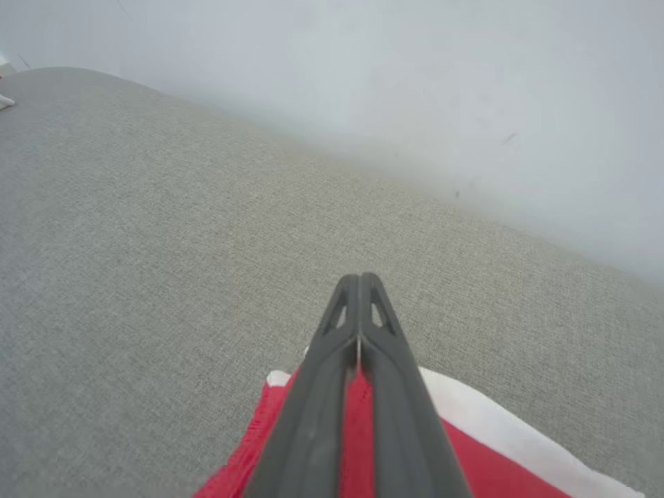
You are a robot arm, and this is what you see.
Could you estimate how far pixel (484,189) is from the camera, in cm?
41.5
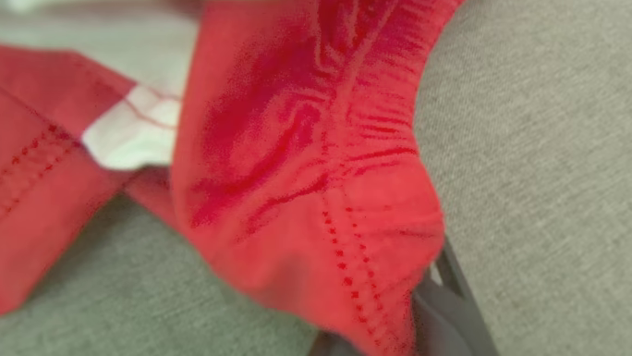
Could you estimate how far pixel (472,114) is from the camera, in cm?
14.3
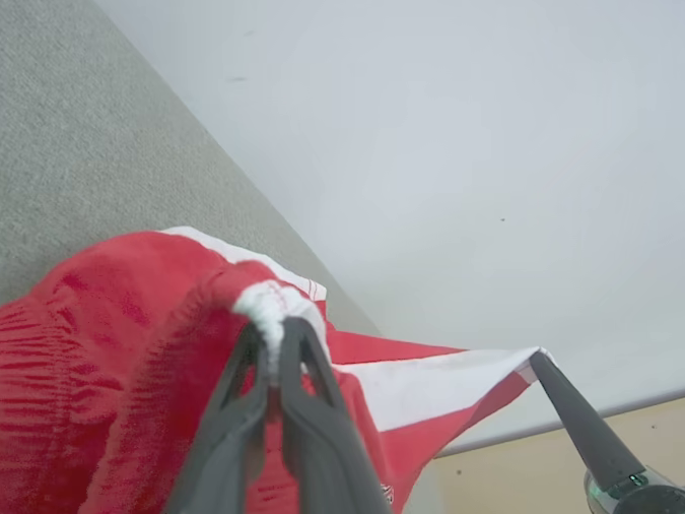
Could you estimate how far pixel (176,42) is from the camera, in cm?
50.5
